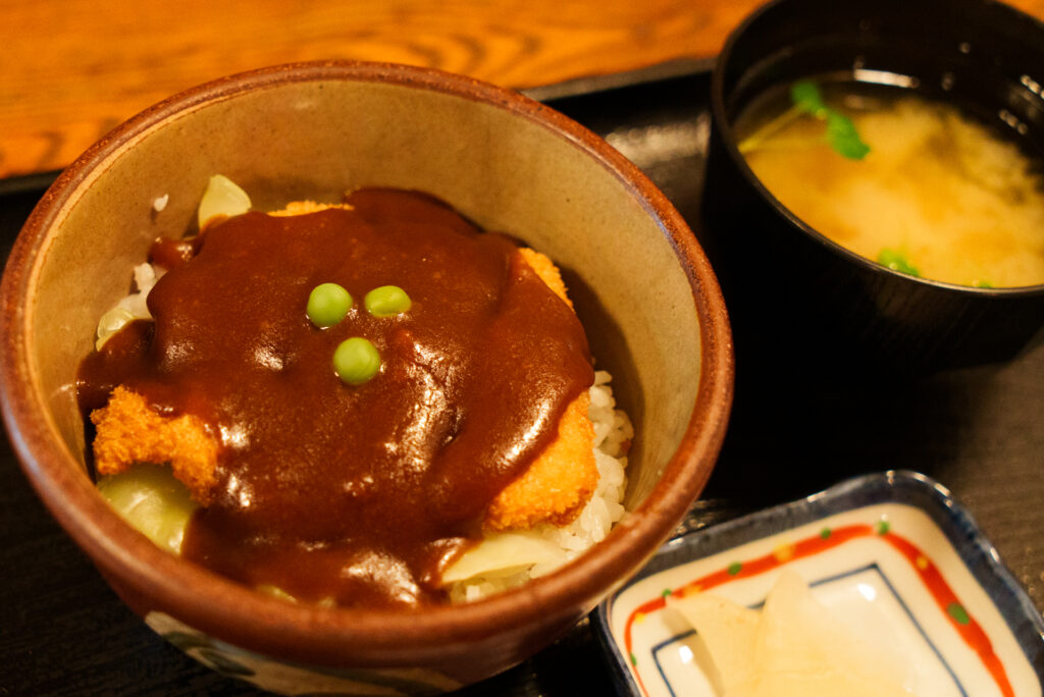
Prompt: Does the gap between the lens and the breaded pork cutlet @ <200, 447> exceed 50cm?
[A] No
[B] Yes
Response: A

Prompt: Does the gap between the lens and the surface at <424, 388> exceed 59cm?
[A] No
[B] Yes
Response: A

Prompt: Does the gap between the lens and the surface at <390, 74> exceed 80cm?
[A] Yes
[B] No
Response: B

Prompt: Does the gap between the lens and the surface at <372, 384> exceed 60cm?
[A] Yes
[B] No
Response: B

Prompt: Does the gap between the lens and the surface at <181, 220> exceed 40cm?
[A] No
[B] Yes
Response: A

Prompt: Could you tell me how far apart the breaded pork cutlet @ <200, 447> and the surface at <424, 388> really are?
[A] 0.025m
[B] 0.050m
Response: B

